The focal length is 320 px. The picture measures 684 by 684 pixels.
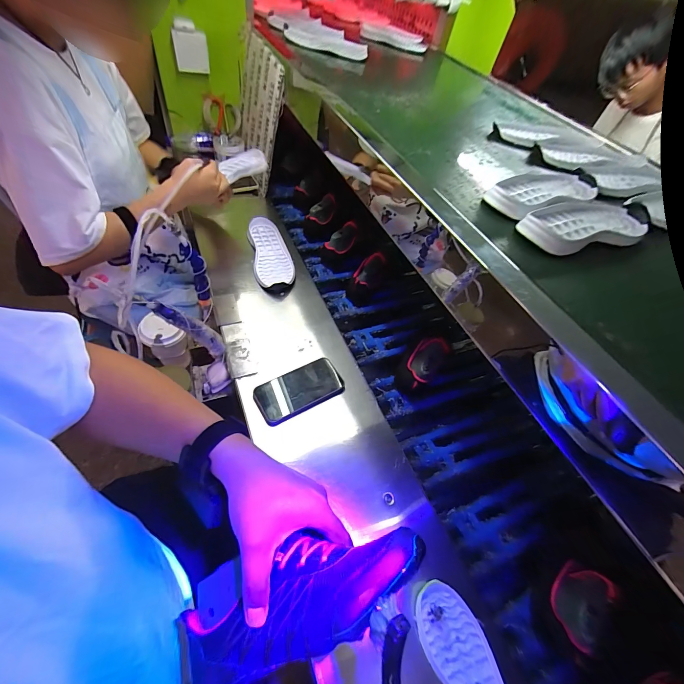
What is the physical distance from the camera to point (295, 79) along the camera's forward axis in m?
1.06

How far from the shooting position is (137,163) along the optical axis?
2.298ft

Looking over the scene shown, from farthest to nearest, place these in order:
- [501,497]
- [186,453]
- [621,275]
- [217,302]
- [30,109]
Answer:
[217,302]
[501,497]
[30,109]
[621,275]
[186,453]

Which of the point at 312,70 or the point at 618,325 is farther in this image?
the point at 312,70

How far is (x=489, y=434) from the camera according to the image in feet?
2.25

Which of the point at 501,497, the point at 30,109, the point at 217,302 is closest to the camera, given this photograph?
the point at 30,109

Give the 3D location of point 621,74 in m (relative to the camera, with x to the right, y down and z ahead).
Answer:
(0.934, -0.895, 1.078)

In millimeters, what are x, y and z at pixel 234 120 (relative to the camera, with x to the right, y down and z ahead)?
(-407, -841, 1222)

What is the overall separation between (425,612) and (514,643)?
0.16m

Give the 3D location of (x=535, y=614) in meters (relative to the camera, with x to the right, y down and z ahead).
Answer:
(0.299, 0.422, 0.500)

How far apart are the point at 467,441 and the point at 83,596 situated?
62.3 cm

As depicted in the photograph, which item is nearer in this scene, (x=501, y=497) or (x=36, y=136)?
(x=36, y=136)

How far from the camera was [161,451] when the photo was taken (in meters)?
0.35

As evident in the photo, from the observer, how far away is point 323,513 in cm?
30.3

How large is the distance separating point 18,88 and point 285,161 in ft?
2.58

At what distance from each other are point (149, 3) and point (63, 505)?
2.332 ft

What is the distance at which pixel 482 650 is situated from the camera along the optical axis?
423 millimetres

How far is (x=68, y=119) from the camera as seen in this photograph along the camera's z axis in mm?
532

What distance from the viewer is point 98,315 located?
0.80 metres

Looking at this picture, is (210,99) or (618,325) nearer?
(618,325)

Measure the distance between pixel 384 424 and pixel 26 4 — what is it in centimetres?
83.9

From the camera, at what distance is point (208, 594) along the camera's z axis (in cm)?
30.8

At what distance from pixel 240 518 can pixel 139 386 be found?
182mm
